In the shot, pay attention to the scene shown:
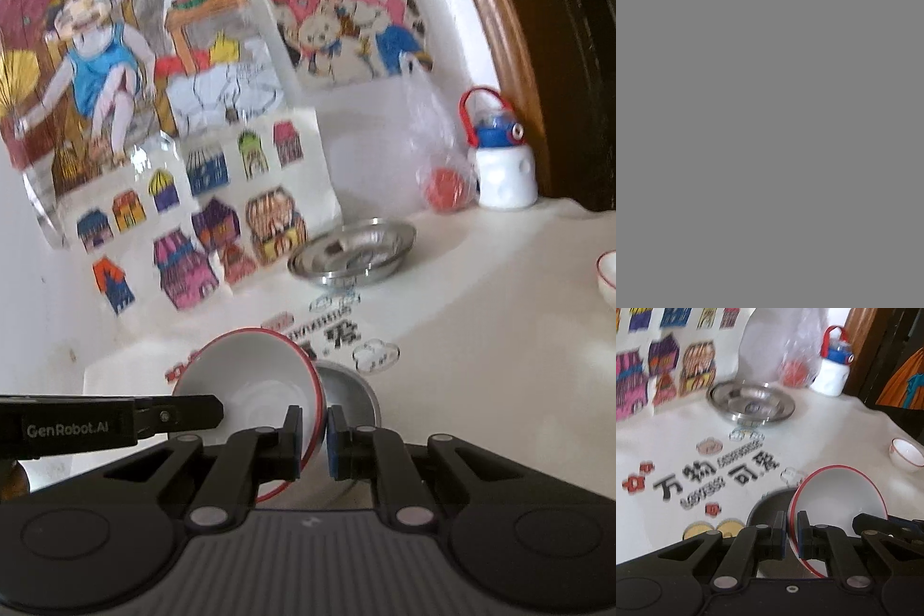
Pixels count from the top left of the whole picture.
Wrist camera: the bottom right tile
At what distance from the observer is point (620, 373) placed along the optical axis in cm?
26.6

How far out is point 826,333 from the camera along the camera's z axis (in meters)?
0.509

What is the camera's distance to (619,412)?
0.996ft

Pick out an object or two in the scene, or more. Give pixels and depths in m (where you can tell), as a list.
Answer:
- steel plate (754,402): 0.452 m
- small red-rimmed white bowl (908,455)

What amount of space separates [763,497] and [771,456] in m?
0.086

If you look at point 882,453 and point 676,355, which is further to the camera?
point 882,453

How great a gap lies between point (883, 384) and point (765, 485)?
842mm

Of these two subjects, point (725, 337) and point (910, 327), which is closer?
point (725, 337)

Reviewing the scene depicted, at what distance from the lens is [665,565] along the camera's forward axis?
0.213ft

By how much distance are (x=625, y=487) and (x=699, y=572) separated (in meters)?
0.231

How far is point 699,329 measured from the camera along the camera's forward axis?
333 millimetres

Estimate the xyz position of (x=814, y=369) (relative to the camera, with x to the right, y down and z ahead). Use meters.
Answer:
(0.112, -0.245, 0.553)

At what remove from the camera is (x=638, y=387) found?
12.09 inches

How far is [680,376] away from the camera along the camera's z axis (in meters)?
0.362

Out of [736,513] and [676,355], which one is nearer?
[736,513]

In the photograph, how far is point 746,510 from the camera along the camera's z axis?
0.871 ft

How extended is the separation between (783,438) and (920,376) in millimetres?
1014

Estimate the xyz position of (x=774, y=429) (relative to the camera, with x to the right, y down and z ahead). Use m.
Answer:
(0.007, -0.058, 0.411)
